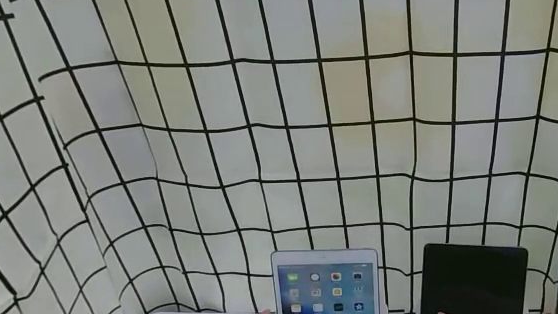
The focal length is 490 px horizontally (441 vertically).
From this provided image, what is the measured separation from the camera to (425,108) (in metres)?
0.571

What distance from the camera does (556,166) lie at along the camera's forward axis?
553 millimetres

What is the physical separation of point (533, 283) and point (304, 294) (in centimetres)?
33.7

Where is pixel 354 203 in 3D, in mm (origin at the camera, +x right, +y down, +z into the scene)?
(100, 69, 659)

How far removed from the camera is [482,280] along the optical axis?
559 millimetres

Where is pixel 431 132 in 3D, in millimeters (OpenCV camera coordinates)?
(184, -36, 583)

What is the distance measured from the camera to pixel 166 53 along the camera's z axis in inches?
24.01

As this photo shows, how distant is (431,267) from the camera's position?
23.02 inches

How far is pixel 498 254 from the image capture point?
55.6 centimetres

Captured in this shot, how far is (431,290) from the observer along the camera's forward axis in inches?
22.96

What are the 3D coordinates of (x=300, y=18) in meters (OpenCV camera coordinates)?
(0.026, -0.158, 0.548)

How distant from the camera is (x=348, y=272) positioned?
0.597 m

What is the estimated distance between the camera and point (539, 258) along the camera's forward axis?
614mm
